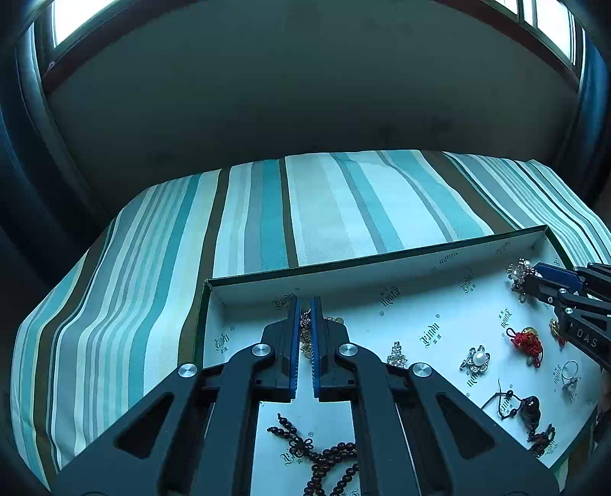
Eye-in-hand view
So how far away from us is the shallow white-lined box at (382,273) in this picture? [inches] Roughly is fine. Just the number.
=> 6
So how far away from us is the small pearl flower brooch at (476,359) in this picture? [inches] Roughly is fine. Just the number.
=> 5
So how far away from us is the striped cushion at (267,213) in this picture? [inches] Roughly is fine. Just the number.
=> 10
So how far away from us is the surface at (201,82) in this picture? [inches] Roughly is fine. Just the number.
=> 15
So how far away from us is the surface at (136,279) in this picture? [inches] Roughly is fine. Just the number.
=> 8
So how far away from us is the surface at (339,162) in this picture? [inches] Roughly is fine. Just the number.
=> 11
